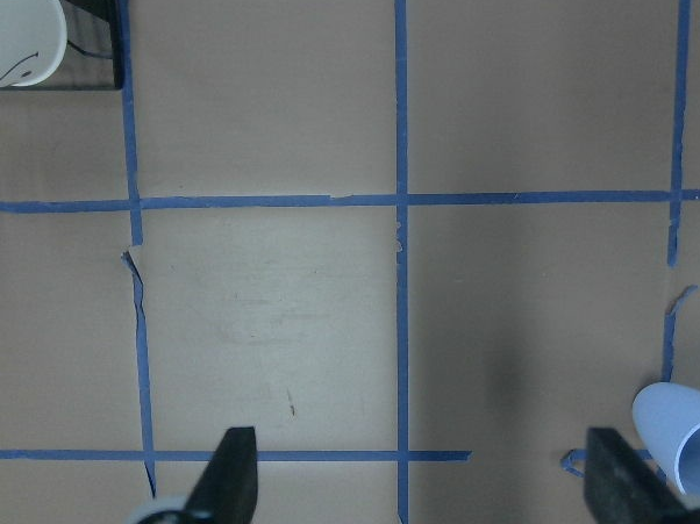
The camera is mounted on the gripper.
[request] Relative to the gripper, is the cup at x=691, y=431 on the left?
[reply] no
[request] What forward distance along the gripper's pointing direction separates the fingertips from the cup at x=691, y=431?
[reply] ~22.2 cm
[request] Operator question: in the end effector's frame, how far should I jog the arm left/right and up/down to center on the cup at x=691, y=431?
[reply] 21.5 cm right; 10.2 cm down
